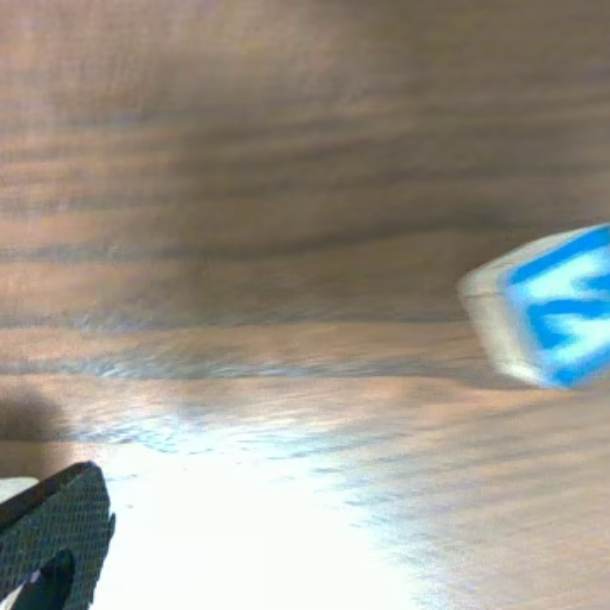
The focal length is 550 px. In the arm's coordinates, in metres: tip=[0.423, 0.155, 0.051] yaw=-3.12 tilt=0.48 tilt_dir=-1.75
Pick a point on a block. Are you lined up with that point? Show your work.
Block: at (561, 304)
Going straight down, the gripper lands at: (342, 437)
Offset right in the image ≈ 0.048 m
Offset up in the image ≈ 0.036 m
Image right, in the arm's axes = (cos(yaw), sin(yaw)) = (cos(-3.12), sin(-3.12)) = (-1.000, -0.022)
Image up, in the arm's axes = (-sin(yaw), cos(yaw)) = (0.022, -1.000)
Move = offset right × image right + offset up × image up = 0.048 × (-1.000, -0.022) + 0.036 × (0.022, -1.000) = (-0.047, -0.037) m
Goal = tip + move = (0.423, 0.155) + (-0.047, -0.037) = (0.376, 0.118) m
Length of the move = √((-0.047)² + (-0.037)²) = 0.060 m
Lined up (within 0.02 m)? 0.060 ≥ 0.02, so no
